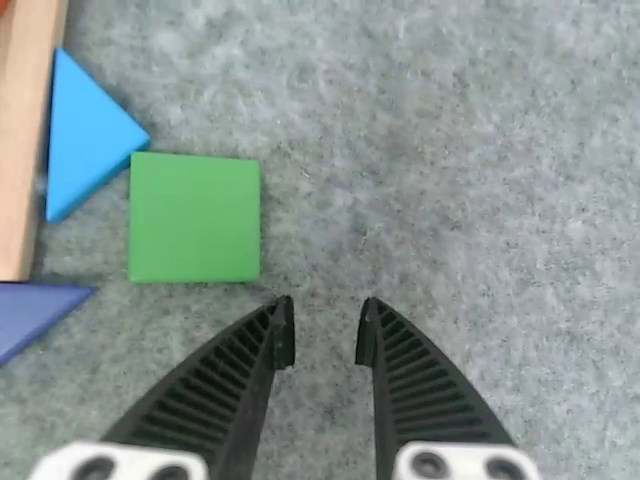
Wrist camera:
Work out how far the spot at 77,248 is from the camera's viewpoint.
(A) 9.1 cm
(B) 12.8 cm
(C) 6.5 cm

B

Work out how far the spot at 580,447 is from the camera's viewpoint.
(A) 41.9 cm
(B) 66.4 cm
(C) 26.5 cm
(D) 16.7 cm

D

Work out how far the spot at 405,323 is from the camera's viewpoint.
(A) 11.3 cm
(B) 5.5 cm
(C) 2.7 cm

A

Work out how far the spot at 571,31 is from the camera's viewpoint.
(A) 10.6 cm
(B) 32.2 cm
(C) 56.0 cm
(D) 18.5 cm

D

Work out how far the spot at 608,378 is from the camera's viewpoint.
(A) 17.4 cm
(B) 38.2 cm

A

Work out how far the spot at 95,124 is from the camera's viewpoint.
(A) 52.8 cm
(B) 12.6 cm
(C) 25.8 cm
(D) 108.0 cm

B

